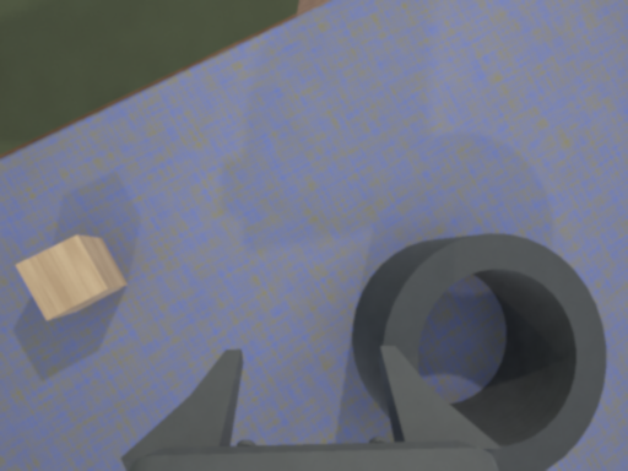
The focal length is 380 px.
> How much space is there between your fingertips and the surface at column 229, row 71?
0.150 m.
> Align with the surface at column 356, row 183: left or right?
I'm going with right.
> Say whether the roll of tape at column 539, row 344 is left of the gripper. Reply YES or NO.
NO.
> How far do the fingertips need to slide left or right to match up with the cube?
Maybe 0.100 m to the left.
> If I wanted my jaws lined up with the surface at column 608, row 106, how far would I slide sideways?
Just about 0.190 m to the right.
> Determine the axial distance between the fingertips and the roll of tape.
Approx. 0.031 m.
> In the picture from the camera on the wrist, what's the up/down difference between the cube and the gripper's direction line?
Go 0.022 m up.
